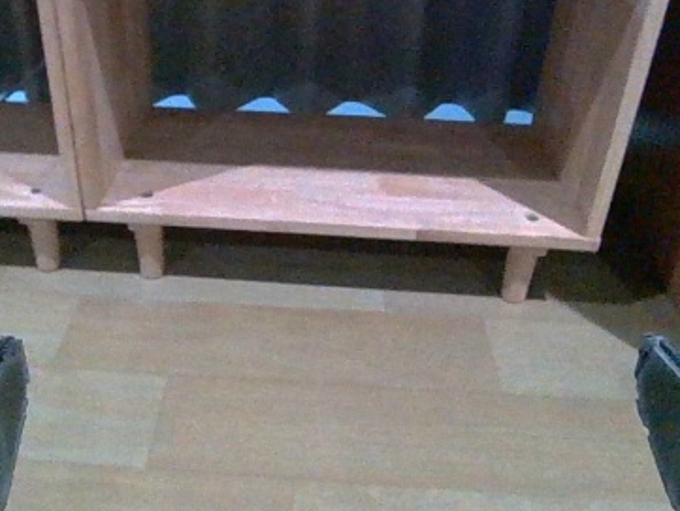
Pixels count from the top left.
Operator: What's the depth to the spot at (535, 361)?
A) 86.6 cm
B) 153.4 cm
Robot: A
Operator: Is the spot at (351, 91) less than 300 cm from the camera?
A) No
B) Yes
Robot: B
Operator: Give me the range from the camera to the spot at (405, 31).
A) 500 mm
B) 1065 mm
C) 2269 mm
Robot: B
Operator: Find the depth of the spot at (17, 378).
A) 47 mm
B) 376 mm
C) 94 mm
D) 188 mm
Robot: C
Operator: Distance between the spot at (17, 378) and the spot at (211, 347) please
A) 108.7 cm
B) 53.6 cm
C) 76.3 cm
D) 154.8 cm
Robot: C
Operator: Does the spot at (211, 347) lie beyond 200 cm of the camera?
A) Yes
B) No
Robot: B
